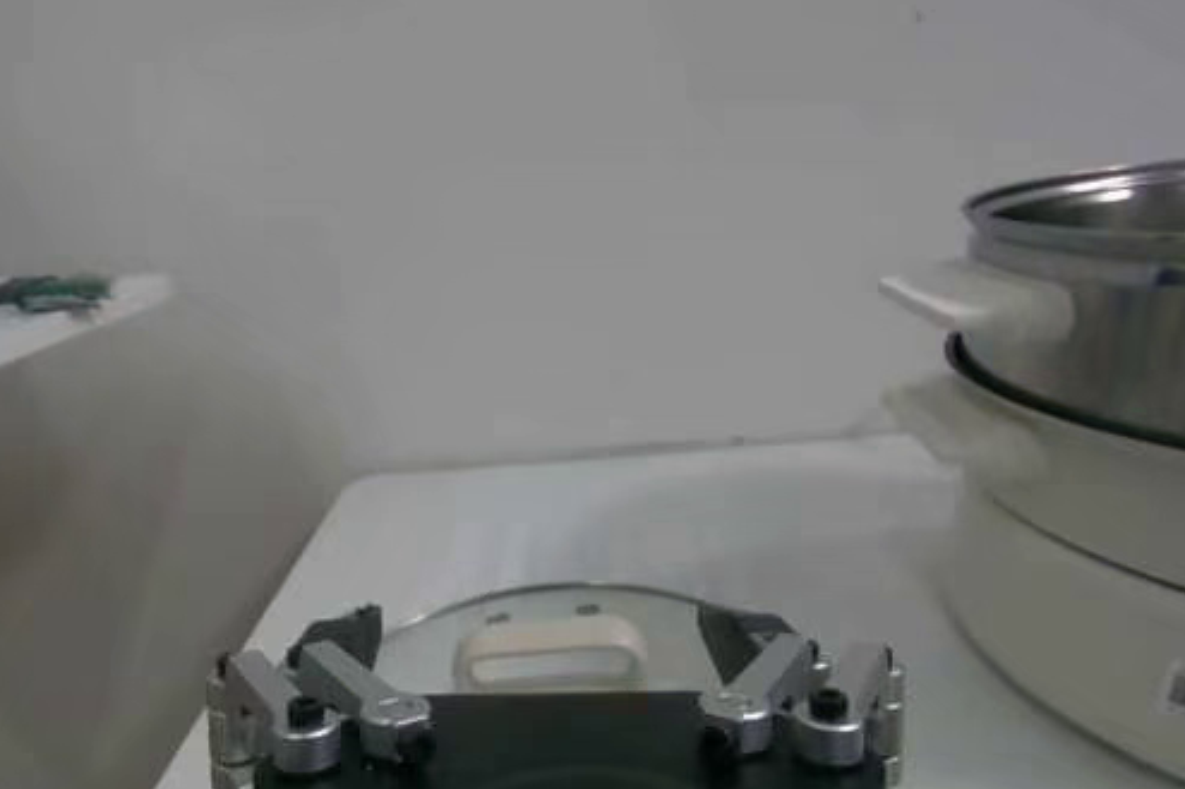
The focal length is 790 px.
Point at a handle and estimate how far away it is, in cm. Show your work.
Location: (576, 651)
Opposite edges: (456, 654), (646, 651)
Size in the image = √((646 − 456)² + (654 − 651)²) = 190 px
True size ≈ 8.4 cm
Distance from the camera = focal length × true size / size in the image = 790 × 8.4 / 190 = 34.9 cm
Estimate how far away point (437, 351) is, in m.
0.697
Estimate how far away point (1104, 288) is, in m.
0.282
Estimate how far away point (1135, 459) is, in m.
0.283
